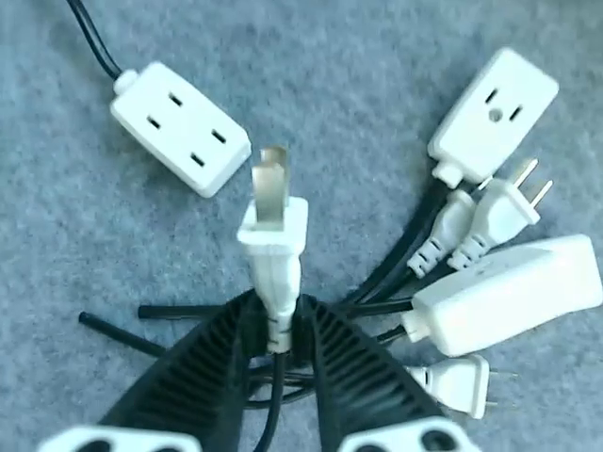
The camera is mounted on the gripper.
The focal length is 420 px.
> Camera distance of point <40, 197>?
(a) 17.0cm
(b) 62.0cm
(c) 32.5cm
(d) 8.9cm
a
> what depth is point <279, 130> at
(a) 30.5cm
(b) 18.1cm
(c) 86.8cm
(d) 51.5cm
b
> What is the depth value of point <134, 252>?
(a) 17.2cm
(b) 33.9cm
a
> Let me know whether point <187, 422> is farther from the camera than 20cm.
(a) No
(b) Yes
a
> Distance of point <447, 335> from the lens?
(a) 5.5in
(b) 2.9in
a
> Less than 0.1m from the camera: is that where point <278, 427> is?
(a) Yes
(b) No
b
